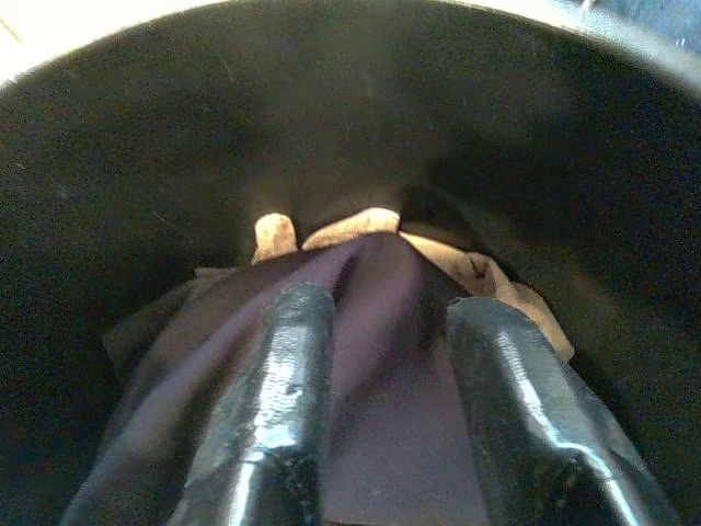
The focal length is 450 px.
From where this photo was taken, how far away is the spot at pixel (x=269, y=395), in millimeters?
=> Looks like 61 millimeters.
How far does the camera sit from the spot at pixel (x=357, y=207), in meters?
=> Roughly 0.252 meters.
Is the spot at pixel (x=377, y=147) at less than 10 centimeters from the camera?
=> No.
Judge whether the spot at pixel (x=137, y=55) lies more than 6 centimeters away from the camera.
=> Yes.
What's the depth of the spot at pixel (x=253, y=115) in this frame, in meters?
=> Around 0.186 meters.
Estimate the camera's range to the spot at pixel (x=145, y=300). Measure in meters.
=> Estimated at 0.240 meters.
